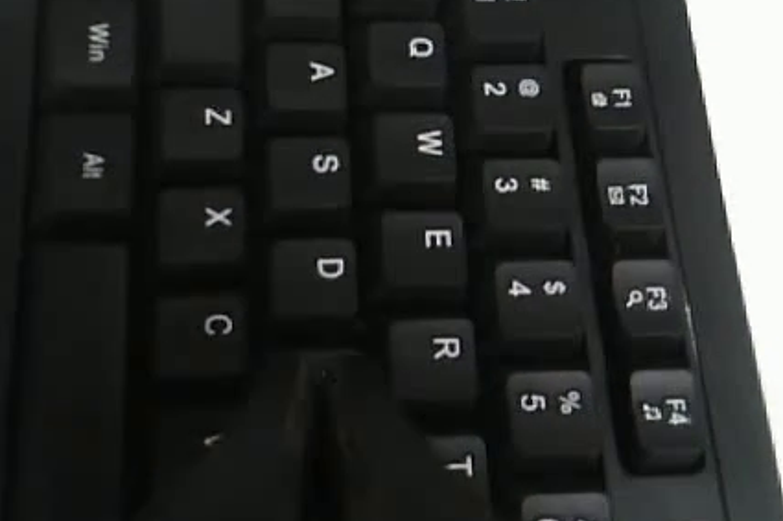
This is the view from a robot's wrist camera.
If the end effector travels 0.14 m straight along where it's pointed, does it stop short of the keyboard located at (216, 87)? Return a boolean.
false
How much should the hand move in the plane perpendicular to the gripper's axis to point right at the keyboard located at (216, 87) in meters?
left: 0.017 m, up: 0.038 m
